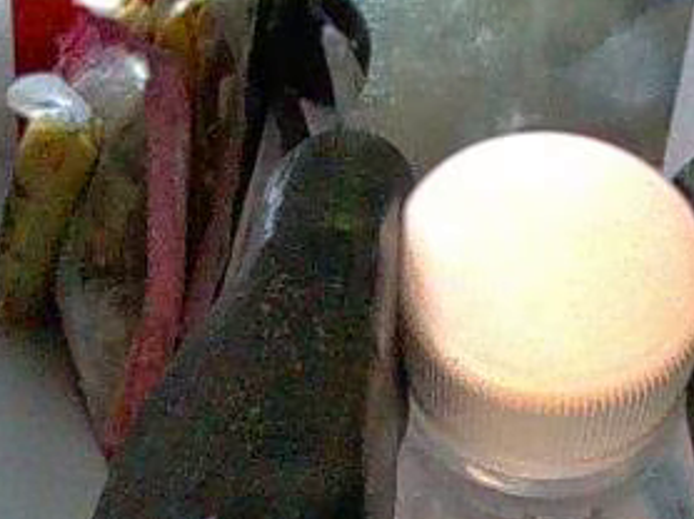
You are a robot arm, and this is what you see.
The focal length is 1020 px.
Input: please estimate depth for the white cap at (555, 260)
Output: approximately 8.4 cm
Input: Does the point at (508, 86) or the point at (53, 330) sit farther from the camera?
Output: the point at (53, 330)
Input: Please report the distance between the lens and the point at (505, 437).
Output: approximately 8.3 cm
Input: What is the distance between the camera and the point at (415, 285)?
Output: approximately 8.4 cm
